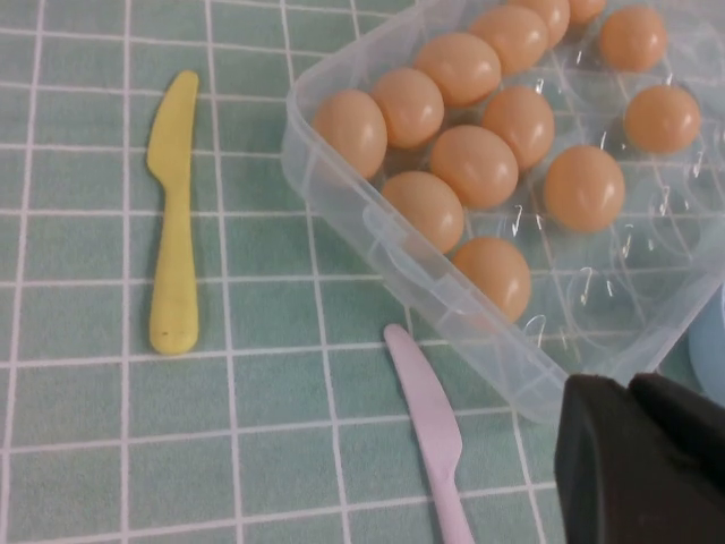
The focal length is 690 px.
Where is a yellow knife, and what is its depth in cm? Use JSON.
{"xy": [175, 312], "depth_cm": 32.8}
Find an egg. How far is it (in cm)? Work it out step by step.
Position in the image: (459, 61)
Edge pixels: (437, 37), (485, 96)
Span in pixels = √((485 − 437)² + (96 − 37)²) = 76 px
True span ≈ 4.4 cm
Distance = focal length × true span / span in pixels = 690 × 4.4 / 76 = 39.9 cm
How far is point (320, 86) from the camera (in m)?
0.357
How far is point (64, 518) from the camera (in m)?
0.289
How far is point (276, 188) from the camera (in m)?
0.382
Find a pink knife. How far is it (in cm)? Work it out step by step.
Position in the image: (428, 407)
Edge pixels: (417, 438), (456, 427)
Span in pixels = √((456 − 417)² + (438 − 427)²) = 41 px
True span ≈ 2.1 cm
Distance = focal length × true span / span in pixels = 690 × 2.1 / 41 = 35.3 cm
